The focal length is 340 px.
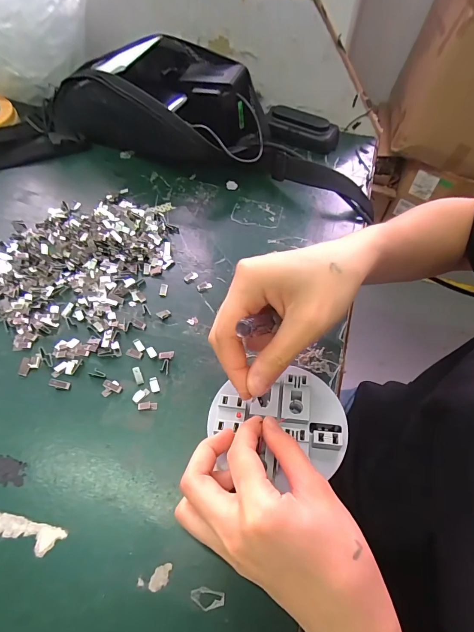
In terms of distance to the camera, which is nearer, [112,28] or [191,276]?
[191,276]

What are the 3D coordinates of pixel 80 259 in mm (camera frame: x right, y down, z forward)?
(-151, -51, 355)

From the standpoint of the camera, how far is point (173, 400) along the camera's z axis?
0.892ft

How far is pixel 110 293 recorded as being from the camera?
33.7 cm

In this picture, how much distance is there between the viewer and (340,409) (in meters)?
0.252

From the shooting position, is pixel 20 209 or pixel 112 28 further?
pixel 112 28

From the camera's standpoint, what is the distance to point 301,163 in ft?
1.380

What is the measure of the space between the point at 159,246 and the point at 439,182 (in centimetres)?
127.4

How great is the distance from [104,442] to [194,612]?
130mm

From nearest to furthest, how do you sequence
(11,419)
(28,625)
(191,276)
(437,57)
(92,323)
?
1. (28,625)
2. (11,419)
3. (92,323)
4. (191,276)
5. (437,57)

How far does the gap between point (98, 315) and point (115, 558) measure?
19.8 centimetres

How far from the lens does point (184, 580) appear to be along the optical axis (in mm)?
196

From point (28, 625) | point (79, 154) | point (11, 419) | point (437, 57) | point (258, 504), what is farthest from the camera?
point (437, 57)

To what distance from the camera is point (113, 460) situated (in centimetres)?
24.5

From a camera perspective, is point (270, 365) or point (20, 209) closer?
point (270, 365)

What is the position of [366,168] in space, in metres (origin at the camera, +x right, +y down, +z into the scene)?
(0.176, -0.193, 0.475)

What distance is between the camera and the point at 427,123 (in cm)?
117.0

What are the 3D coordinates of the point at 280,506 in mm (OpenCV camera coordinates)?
(22, 97, 159)

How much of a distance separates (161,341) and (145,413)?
2.67 inches

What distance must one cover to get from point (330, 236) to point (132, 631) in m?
0.387

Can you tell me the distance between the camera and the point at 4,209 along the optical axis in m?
0.414

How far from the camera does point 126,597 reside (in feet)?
0.629

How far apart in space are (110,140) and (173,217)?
172 millimetres
